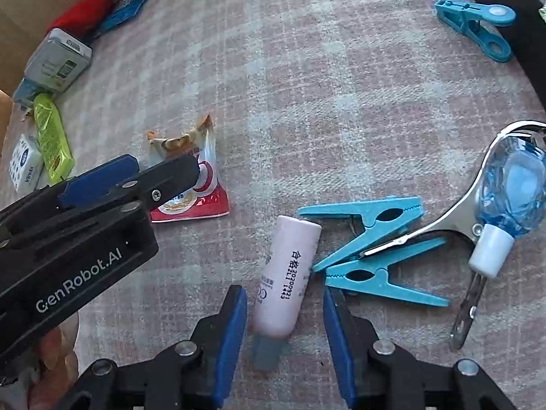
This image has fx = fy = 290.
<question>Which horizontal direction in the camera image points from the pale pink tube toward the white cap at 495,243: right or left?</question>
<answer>right</answer>
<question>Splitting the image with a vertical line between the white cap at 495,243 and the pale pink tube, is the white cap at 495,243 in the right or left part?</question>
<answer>right</answer>
